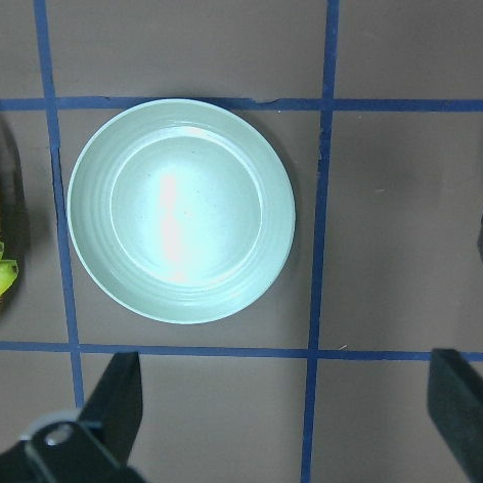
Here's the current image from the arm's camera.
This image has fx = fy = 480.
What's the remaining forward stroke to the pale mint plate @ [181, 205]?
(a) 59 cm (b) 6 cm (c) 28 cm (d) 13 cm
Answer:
(c)
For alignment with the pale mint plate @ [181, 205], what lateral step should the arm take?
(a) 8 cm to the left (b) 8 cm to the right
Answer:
(a)
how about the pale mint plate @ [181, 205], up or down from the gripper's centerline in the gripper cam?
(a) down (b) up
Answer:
(b)
